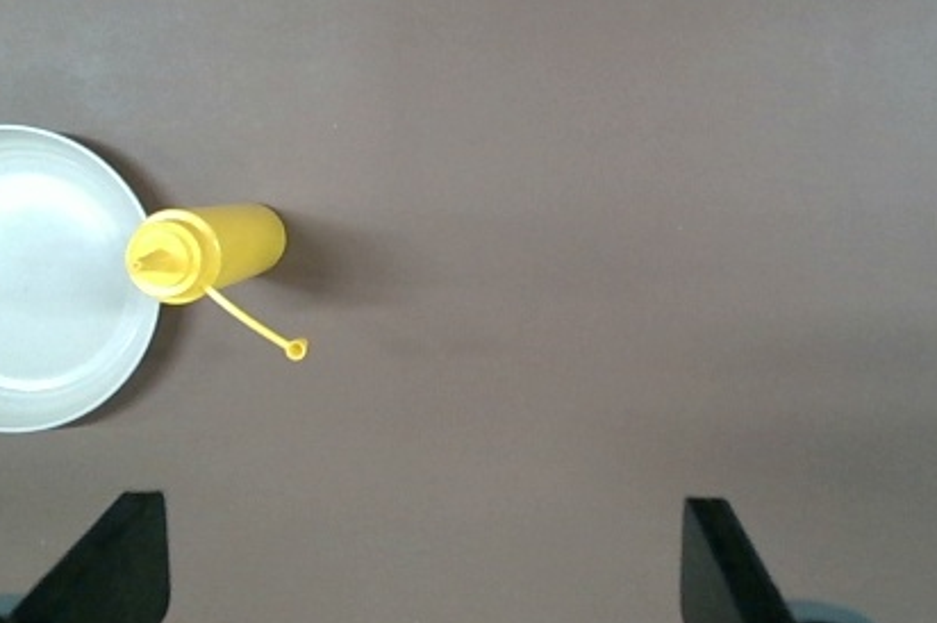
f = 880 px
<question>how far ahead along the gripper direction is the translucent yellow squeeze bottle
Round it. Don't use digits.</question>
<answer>twenty-seven centimetres</answer>
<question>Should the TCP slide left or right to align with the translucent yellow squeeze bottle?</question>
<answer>left</answer>
